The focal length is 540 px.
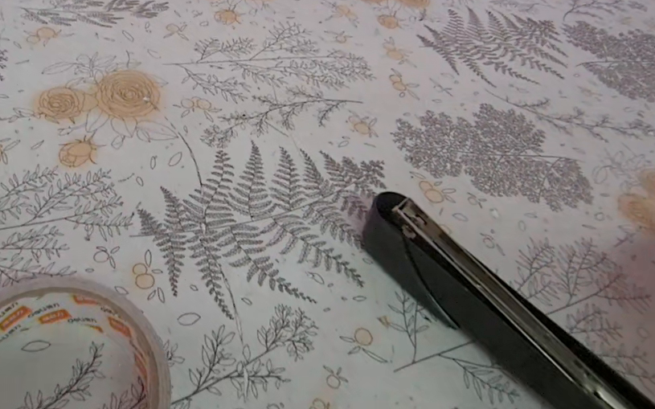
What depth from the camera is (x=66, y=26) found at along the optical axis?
337 mm

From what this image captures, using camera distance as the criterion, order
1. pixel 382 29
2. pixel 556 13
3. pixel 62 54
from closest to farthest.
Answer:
pixel 62 54, pixel 382 29, pixel 556 13

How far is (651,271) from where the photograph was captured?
0.370 meters

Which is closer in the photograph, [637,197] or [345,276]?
[345,276]

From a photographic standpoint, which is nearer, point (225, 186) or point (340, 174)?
point (225, 186)

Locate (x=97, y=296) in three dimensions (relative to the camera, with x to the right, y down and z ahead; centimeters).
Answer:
(-9.6, 3.6, 21.4)

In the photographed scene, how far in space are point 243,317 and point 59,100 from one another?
16.6 cm

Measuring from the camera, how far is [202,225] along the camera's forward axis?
11.05 inches

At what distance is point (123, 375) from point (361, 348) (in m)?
0.110

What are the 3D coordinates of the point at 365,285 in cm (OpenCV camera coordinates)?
(1.5, 3.8, 29.4)

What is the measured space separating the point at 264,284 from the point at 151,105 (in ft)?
0.426

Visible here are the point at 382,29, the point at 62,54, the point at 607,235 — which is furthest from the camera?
the point at 382,29

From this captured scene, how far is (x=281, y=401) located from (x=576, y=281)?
0.624ft

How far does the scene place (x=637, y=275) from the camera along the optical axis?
0.365 metres

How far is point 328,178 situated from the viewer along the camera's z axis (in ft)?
1.086

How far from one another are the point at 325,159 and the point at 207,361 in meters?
0.143

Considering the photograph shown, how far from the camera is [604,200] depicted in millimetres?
399

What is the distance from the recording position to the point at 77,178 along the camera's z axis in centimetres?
27.0

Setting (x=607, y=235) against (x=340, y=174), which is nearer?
(x=340, y=174)

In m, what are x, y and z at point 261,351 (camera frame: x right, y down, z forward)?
(-0.032, 0.062, 0.253)

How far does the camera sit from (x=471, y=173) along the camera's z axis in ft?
1.228

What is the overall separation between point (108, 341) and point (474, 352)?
6.90 inches

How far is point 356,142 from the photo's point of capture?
35.7 centimetres
